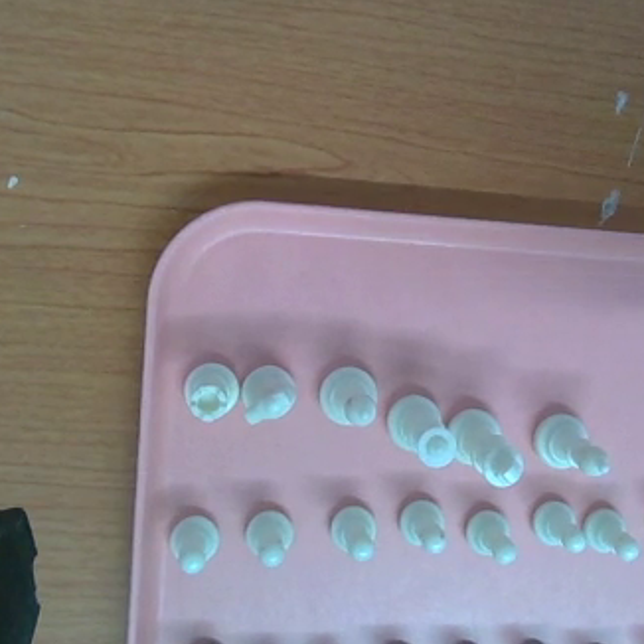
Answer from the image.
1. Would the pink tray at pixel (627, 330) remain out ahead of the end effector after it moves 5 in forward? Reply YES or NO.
YES.
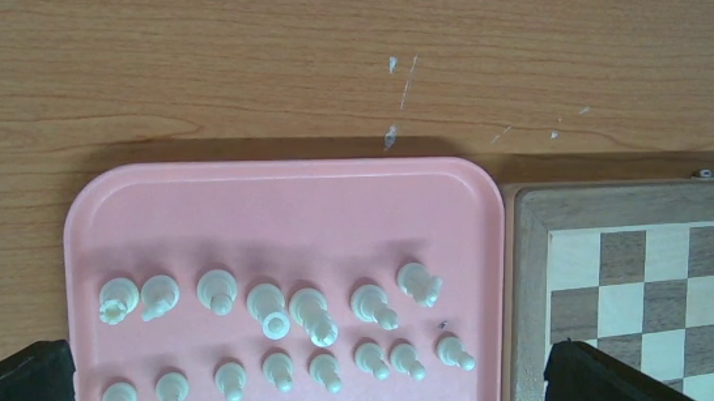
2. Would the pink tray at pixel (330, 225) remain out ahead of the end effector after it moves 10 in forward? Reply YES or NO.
NO.
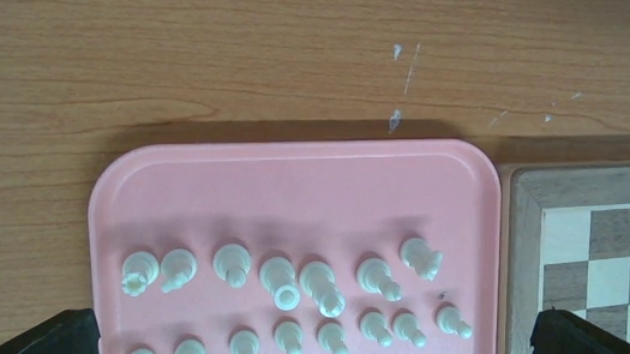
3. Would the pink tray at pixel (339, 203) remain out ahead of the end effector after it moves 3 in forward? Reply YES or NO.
YES.
